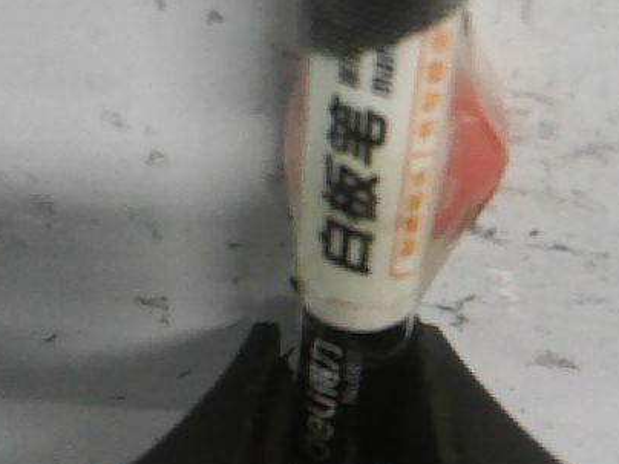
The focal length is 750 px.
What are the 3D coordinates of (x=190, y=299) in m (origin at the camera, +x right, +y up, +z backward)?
(-0.020, -0.011, -0.128)

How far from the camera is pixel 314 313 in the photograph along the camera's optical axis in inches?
3.88

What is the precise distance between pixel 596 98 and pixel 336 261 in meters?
0.044

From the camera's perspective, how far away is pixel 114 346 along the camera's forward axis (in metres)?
0.136

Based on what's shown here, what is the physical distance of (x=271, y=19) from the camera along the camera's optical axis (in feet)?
0.330

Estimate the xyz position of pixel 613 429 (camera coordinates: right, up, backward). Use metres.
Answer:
(0.056, -0.037, -0.138)

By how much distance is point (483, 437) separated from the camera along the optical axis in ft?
0.276

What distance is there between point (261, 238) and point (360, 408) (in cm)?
3.2

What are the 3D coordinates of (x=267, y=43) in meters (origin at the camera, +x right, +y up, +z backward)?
(-0.006, 0.026, -0.102)

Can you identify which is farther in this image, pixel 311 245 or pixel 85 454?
pixel 85 454

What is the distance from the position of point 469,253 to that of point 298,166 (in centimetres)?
4.0

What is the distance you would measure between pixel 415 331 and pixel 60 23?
6.7 cm

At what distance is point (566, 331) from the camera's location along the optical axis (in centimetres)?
12.5

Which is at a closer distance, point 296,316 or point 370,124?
point 370,124

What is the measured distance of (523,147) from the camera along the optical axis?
106mm

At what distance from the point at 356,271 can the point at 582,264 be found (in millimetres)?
46

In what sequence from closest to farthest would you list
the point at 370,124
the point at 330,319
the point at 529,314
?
1. the point at 370,124
2. the point at 330,319
3. the point at 529,314

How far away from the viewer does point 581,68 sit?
9.9 cm

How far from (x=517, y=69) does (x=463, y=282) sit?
37 mm

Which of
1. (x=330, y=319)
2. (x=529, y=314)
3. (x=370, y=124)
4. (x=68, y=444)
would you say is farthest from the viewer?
(x=68, y=444)

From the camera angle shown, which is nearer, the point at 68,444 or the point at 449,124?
the point at 449,124

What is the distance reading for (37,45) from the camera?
0.106m

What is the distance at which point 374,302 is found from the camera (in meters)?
0.094
